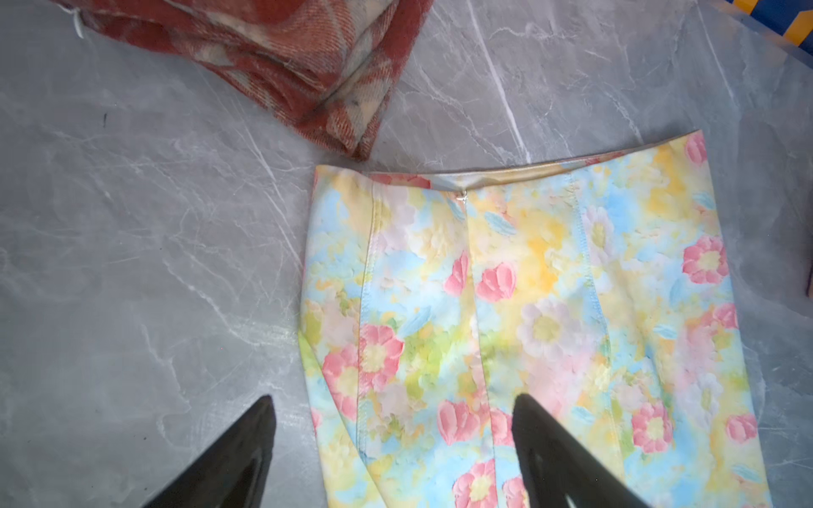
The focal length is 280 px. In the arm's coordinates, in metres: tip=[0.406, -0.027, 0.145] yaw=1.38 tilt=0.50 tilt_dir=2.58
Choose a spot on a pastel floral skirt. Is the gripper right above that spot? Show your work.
Pastel floral skirt: pixel (543, 281)
Spot straight below the gripper: (362, 323)
Offset right in the picture ≈ 0.156 m
Offset up in the picture ≈ 0.024 m
Picture right, in the arm's axes = (cos(yaw), sin(yaw)) = (cos(1.38), sin(1.38)) = (0.190, 0.982)
Picture up, in the arm's axes = (-sin(yaw), cos(yaw)) = (-0.982, 0.190)
Move = offset right × picture right + offset up × picture up = 0.156 × (0.190, 0.982) + 0.024 × (-0.982, 0.190) = (0.006, 0.158) m
New position = tip + move = (0.406, -0.027) + (0.006, 0.158) = (0.412, 0.131) m
Distance to move = √(0.006² + 0.158²) = 0.158 m
Lined up (within 0.02 m)? 0.158 ≥ 0.02, so no
